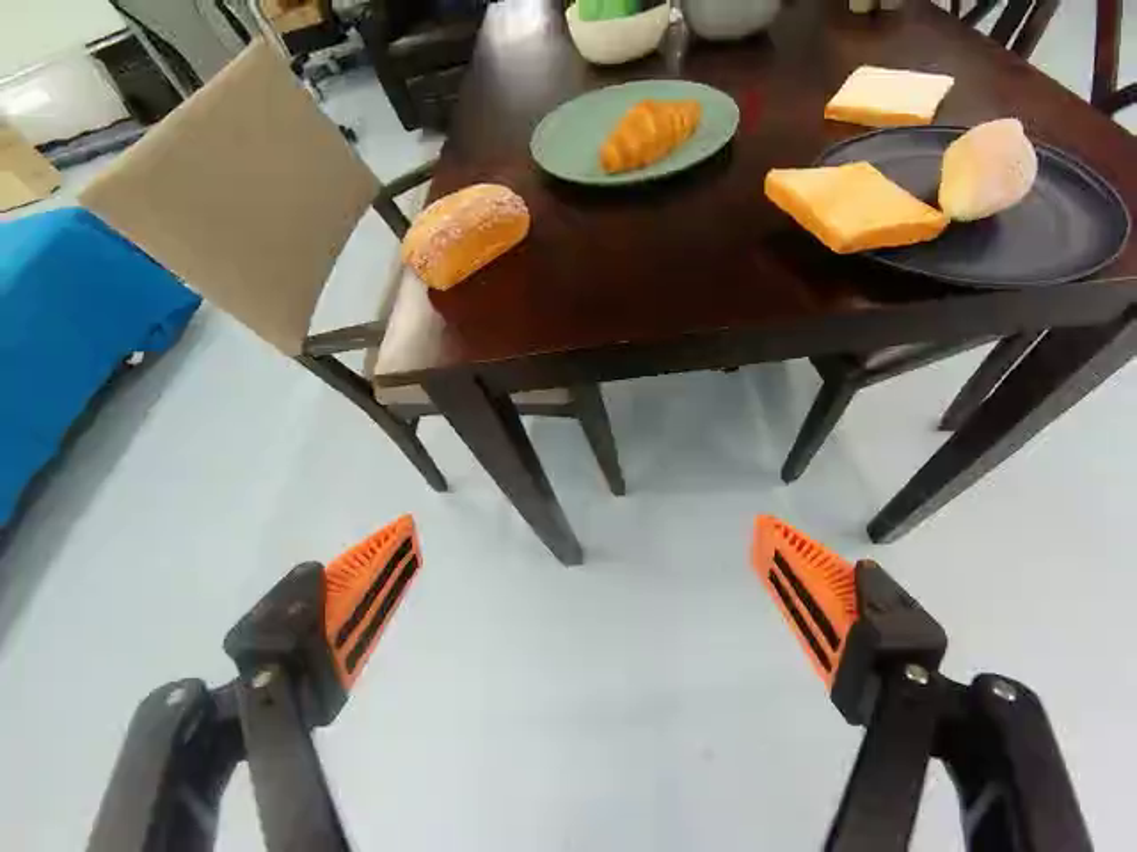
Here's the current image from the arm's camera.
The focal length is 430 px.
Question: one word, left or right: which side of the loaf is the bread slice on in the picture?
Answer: right

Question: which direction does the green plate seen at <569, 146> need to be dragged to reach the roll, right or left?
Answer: right

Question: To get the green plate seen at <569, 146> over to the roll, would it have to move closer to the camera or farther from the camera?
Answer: closer

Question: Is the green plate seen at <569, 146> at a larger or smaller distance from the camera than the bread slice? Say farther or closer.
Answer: farther

